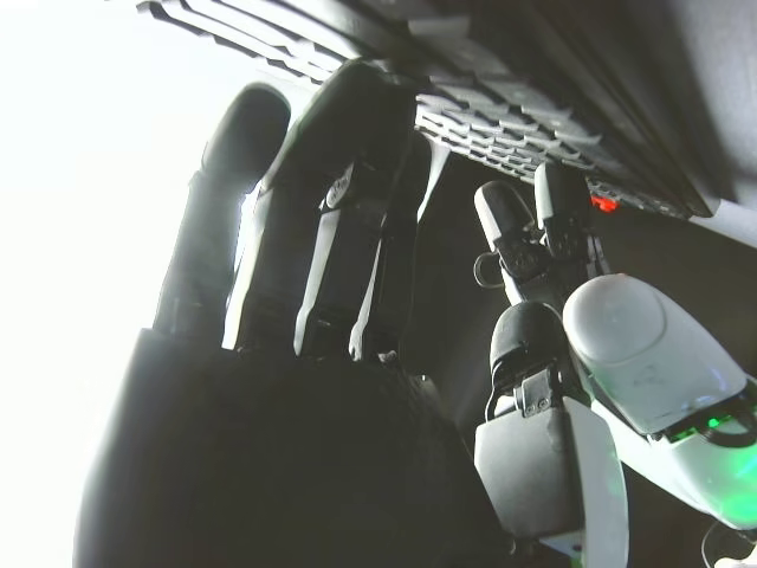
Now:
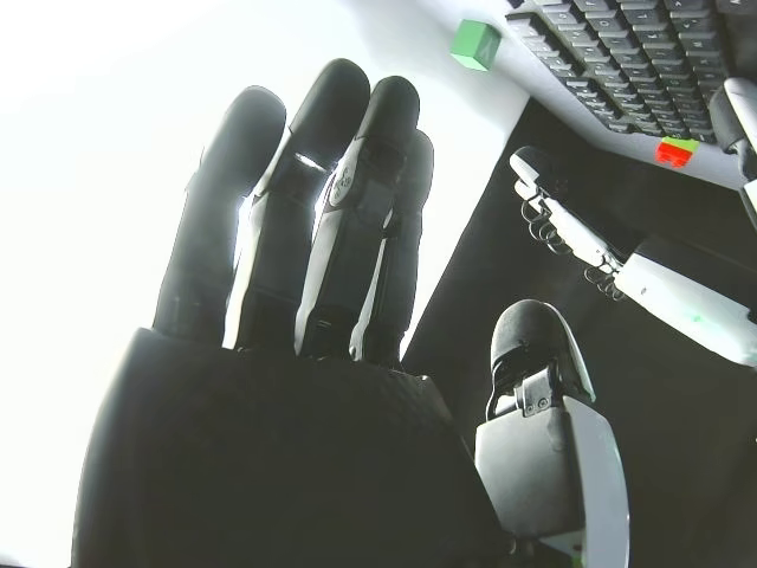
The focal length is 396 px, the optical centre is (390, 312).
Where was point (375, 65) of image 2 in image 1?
hidden
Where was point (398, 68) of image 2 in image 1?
hidden
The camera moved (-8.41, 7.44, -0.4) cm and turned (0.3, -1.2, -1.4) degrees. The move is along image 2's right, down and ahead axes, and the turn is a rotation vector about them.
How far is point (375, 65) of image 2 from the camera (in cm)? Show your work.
Match in image 1: hidden, so can't triangulate
Depth by eye ≈ 40.2 cm
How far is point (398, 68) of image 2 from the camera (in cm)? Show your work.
Match in image 1: hidden, so can't triangulate
Depth by eye ≈ 41.2 cm
